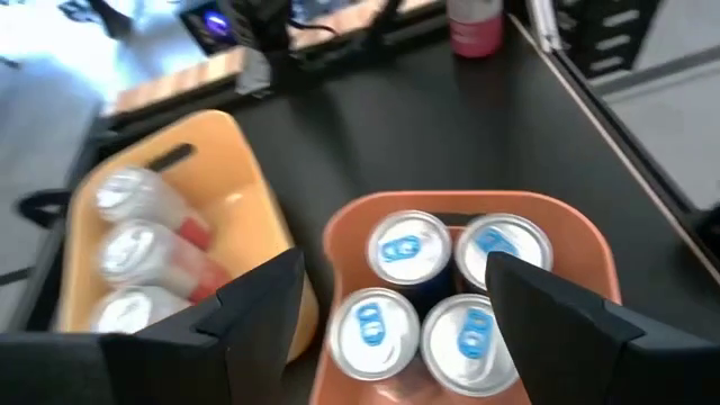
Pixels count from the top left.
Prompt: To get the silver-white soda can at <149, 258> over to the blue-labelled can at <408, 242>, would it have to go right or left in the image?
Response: right

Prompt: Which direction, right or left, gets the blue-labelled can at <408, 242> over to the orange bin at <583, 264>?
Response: right

